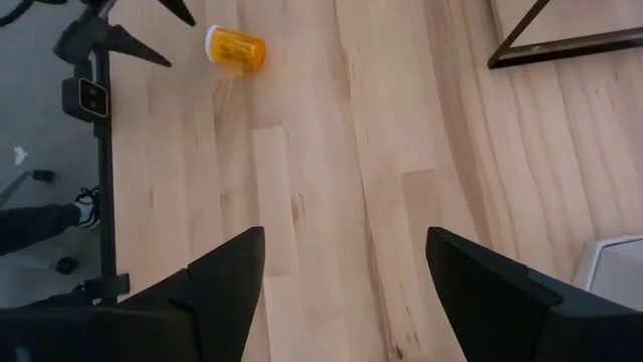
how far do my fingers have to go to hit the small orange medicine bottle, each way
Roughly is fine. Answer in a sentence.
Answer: In the end effector's own frame, reaching the small orange medicine bottle takes a move of 12 cm left, 7 cm up and 35 cm forward.
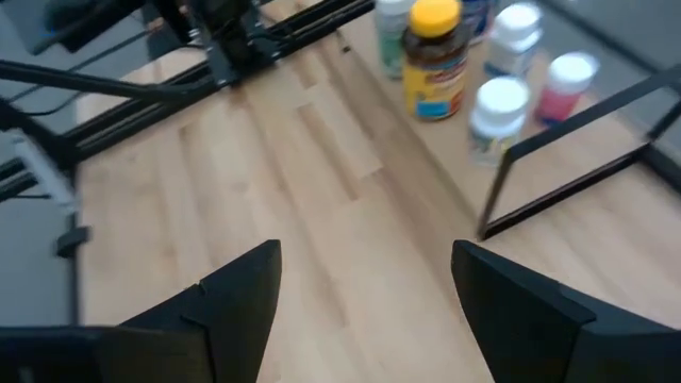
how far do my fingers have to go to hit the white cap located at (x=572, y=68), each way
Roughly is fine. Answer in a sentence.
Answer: In the end effector's own frame, reaching the white cap located at (x=572, y=68) takes a move of 22 cm right, 5 cm up and 27 cm forward.
